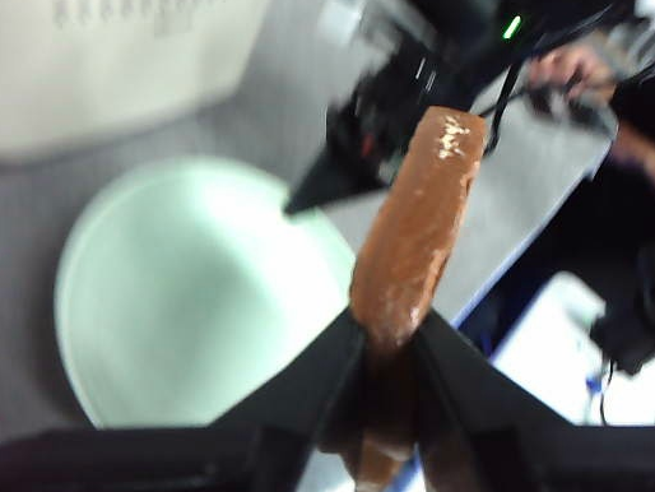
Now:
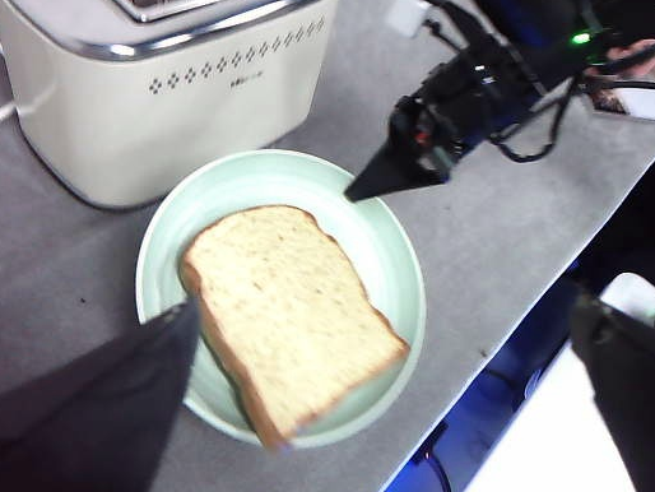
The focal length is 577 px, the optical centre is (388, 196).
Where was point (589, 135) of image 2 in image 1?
[526, 141]
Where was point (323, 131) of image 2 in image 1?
[253, 113]
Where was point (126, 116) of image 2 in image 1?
[21, 52]
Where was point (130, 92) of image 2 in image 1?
[29, 20]
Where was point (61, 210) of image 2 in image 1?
out of view
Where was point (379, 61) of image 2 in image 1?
[317, 47]
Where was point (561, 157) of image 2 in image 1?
[499, 160]
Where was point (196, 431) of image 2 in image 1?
hidden
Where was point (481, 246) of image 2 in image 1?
hidden
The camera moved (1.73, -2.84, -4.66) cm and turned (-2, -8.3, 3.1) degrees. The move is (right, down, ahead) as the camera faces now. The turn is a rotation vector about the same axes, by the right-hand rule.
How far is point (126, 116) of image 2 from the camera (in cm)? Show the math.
Match in image 1: (21, 52)
Lens distortion: small
Corrected for the turn = (21, 52) rotated by (2, 8.3, -3.1) degrees = (120, 59)
Disparity in y = 59 - 116 = -57 px
Pixels from centre = 59 - 196 = -137 px
Depth = (focal length * move down - pixels from centre * move ahead) / disparity = (577 * (-2.84) - (-137) * (-4.66)) / (-57) = (-1638.68 - 638.42) / (-57) = -2277.1 / (-57) = 39.9 cm
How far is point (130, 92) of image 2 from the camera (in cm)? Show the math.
Match in image 1: (29, 20)
Lens distortion: small
Corrected for the turn = (29, 20) rotated by (2, 8.3, -3.1) degrees = (124, 28)
Disparity in y = 28 - 92 = -64 px
Pixels from centre = 28 - 196 = -168 px
Depth = (focal length * move down - pixels from centre * move ahead) / disparity = (577 * (-2.84) - (-168) * (-4.66)) / (-64) = (-1638.68 - 782.88) / (-64) = -2421.56 / (-64) = 37.8 cm
